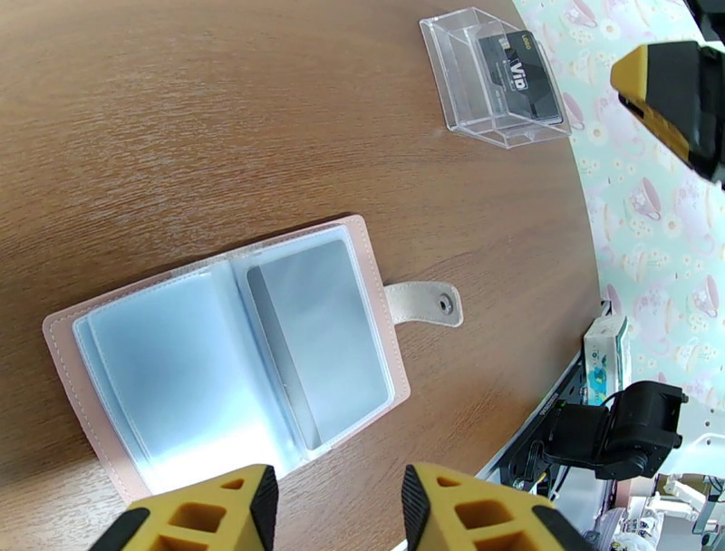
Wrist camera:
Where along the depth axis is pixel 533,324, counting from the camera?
Somewhere near 298 mm.
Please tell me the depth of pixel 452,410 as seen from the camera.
230 mm.
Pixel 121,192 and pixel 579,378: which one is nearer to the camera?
Pixel 121,192, I think.
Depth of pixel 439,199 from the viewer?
Around 235 mm.
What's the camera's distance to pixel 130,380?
123 mm, roughly.
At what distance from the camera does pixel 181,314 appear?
Roughly 137 mm.
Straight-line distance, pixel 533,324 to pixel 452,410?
~125 mm
